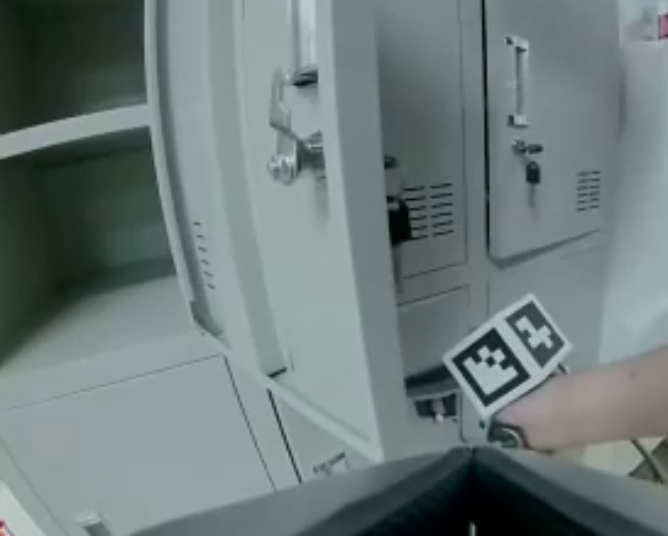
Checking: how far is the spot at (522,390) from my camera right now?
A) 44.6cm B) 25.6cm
B
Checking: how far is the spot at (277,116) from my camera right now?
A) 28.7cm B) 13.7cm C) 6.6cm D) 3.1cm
B
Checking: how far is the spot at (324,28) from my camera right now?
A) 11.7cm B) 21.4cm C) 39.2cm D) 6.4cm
A
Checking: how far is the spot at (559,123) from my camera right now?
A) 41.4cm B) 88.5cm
A
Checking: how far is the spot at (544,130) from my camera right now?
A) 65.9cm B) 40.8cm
B
